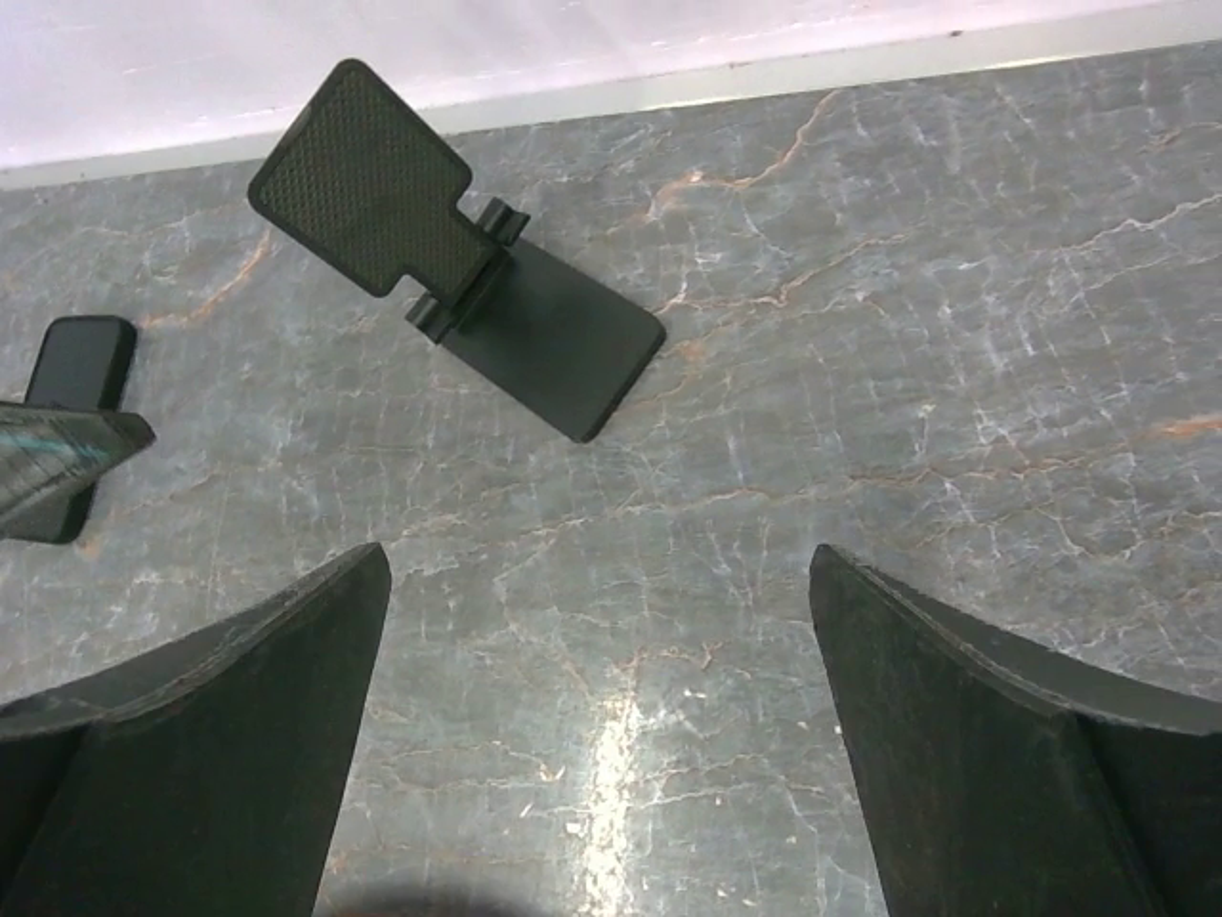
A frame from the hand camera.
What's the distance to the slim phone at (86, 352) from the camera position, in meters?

0.486m.

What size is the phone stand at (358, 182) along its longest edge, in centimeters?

17.3cm.

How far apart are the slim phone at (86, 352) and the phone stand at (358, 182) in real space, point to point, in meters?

0.311m.

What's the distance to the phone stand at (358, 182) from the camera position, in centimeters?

29.5cm.

